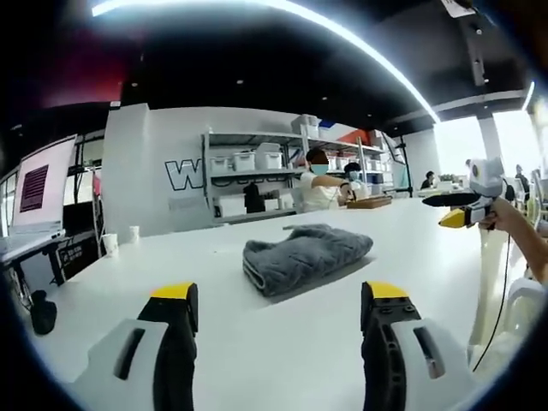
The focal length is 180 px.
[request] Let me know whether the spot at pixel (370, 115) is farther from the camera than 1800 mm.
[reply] Yep
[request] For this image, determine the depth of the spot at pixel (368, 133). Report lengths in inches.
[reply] Approx. 177.3 in
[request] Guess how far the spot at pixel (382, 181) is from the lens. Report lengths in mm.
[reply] Approx. 4136 mm
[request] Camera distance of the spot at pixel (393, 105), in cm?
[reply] Approx. 320.3 cm
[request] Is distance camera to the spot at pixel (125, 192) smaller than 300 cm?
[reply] Yep
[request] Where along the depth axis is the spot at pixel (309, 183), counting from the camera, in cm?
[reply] Approx. 176.2 cm
